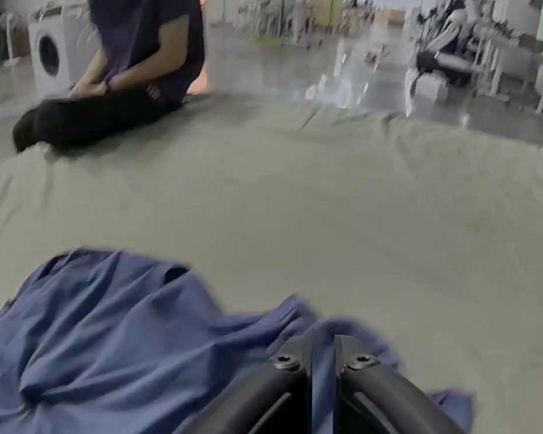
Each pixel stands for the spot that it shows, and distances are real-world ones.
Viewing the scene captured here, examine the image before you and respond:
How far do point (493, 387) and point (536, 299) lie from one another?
17.0 centimetres

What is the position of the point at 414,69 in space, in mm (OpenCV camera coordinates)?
(1883, -1989, 3845)

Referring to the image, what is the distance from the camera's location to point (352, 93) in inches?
115.70

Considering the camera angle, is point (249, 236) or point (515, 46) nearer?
point (249, 236)

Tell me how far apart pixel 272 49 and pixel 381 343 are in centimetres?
513.5

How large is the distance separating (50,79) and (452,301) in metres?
2.827

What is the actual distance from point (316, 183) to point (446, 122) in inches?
90.04

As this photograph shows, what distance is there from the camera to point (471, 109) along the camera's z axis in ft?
8.831

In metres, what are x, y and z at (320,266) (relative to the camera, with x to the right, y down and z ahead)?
(0.061, 0.063, 0.408)

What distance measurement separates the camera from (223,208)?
50.7 centimetres

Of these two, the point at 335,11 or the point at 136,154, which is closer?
the point at 136,154

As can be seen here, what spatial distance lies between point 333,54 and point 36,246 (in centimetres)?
491.7

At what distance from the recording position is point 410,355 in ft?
0.985

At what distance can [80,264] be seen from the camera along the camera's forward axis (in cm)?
37.2

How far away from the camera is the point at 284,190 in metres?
0.554

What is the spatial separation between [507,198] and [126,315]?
2.197 ft

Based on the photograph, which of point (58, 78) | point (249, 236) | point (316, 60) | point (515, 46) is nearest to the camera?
point (249, 236)

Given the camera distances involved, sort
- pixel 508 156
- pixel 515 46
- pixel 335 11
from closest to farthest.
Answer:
pixel 508 156, pixel 515 46, pixel 335 11

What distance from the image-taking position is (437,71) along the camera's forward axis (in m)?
3.229

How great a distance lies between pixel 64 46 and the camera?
6.083ft

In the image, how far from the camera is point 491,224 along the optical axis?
476 mm

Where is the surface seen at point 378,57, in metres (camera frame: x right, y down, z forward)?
(1.547, -2.400, 4.378)

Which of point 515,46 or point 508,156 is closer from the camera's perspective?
point 508,156
